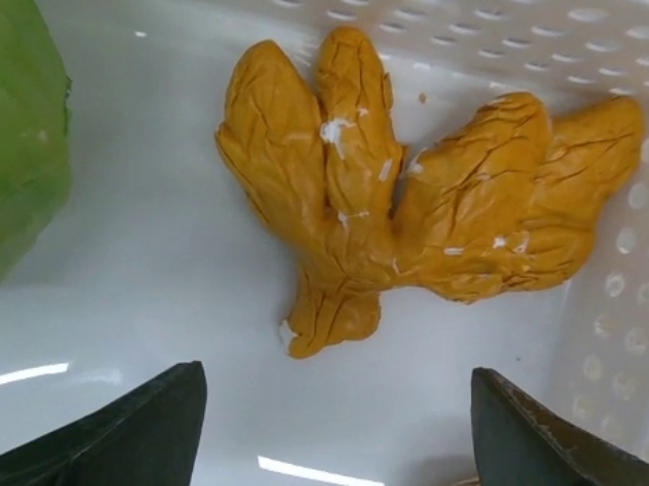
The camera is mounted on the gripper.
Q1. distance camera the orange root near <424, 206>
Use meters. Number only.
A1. 0.176

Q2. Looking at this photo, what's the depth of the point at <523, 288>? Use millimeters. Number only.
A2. 196

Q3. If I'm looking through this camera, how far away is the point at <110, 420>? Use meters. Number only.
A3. 0.103

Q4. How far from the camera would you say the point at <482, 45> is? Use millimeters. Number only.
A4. 166

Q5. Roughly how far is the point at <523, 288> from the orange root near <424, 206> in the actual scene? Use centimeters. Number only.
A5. 4.9

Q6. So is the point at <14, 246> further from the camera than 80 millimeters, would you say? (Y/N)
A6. Y

